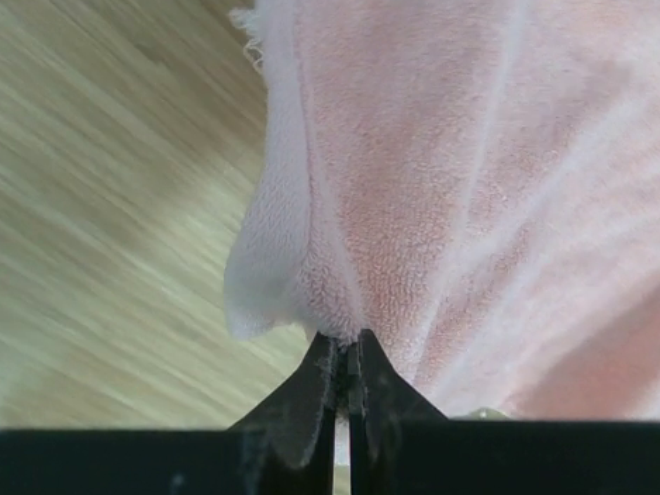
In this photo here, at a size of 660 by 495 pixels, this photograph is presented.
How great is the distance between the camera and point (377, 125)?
229 mm

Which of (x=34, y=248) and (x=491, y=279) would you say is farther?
(x=491, y=279)

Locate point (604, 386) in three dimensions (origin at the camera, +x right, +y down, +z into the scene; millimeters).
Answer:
(170, 86, 329)

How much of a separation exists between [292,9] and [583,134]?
14.6cm

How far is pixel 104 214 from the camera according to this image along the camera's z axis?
24.1 cm

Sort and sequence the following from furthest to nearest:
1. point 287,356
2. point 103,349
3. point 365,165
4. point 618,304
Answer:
1. point 618,304
2. point 287,356
3. point 103,349
4. point 365,165

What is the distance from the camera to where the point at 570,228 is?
0.278 meters

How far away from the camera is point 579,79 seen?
247 millimetres

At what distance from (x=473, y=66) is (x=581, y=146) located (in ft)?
0.238

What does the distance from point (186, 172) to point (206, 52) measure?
5.0 centimetres

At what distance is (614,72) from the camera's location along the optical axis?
24.8cm

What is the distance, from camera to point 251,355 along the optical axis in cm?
28.6

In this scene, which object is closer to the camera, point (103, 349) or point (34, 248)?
point (34, 248)

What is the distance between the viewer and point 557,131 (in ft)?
0.833

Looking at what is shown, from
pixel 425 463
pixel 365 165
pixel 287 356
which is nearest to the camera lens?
pixel 425 463

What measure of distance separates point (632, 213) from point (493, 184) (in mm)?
93

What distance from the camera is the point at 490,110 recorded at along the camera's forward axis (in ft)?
0.788

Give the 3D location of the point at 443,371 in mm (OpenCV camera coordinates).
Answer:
(60, 65, 286)

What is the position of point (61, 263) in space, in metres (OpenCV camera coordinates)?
(-0.117, 0.007, 0.246)

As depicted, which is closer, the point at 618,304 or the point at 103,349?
the point at 103,349

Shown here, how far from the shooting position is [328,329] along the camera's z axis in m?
0.140

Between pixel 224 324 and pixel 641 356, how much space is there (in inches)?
9.89

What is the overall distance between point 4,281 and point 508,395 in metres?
0.268
